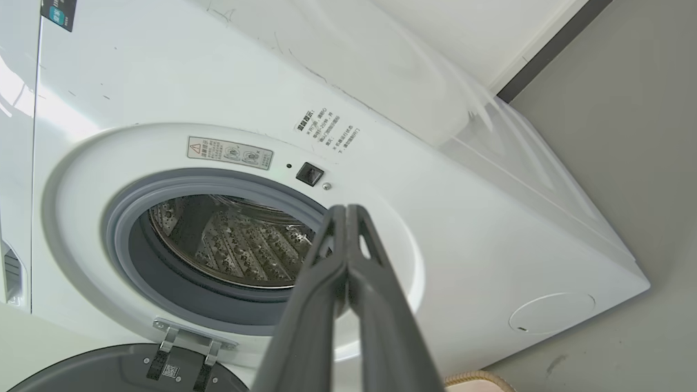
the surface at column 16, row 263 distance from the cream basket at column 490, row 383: 672 mm.
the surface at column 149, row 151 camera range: 335 mm.
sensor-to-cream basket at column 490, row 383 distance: 451 mm.
